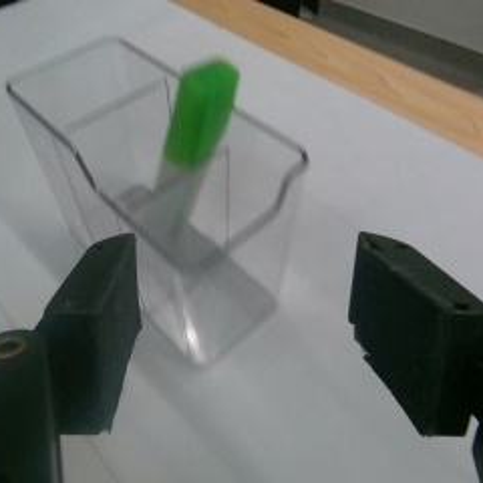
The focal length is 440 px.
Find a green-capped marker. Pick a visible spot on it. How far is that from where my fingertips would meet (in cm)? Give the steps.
Where the fingertips would meet: at (241, 266), depth: about 11.2 cm
Green-capped marker: at (208, 81), depth: about 15.7 cm
Forward = object depth - fingertip depth = 15.7 - 11.2 = 4.5 cm
Right of the fingertips: about -0.8 cm
Down from the fingertips: about -6.4 cm
Distance = sqrt(forward^2 + right^2 + down^2) = sqrt(4.5^2 + (-0.8)^2 + (-6.4)^2) = 7.9 cm
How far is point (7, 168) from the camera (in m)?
0.312
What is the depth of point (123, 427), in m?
0.198
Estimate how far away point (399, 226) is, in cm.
26.5
